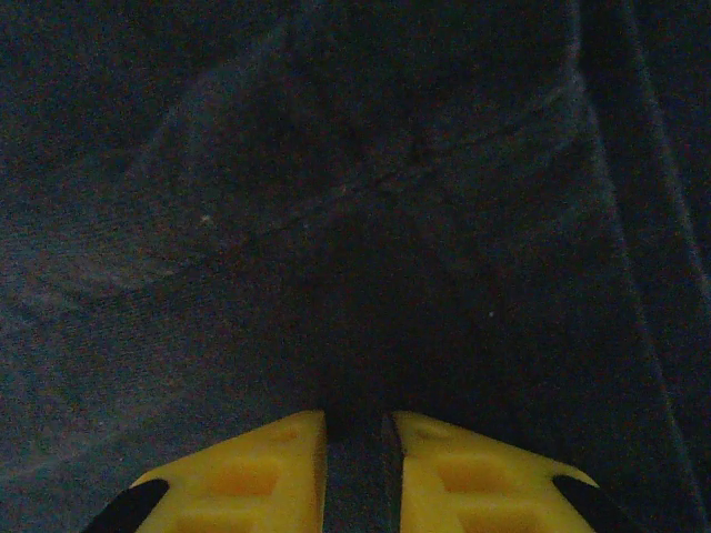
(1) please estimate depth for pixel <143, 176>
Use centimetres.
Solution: 8.5 cm or so.
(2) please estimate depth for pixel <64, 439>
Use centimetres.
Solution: 12.1 cm or so.
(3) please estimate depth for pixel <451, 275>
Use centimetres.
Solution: 7.9 cm or so.
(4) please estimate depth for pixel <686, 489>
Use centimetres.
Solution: 8.5 cm or so.
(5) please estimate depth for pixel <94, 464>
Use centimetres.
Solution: 12.6 cm or so.
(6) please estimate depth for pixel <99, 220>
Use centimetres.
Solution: 9.1 cm or so.
